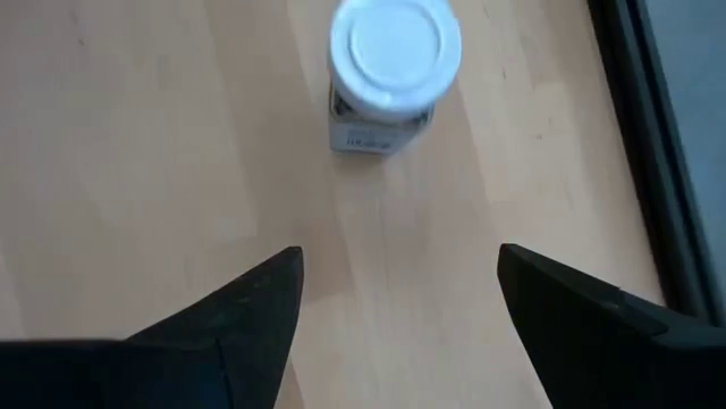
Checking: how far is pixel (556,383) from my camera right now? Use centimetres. 8.0
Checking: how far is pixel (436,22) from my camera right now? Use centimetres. 11.7
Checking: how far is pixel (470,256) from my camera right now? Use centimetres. 22.7
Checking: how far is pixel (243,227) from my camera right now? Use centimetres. 21.7
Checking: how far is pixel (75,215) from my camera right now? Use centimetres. 21.0
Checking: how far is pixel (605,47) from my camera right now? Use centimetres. 23.4
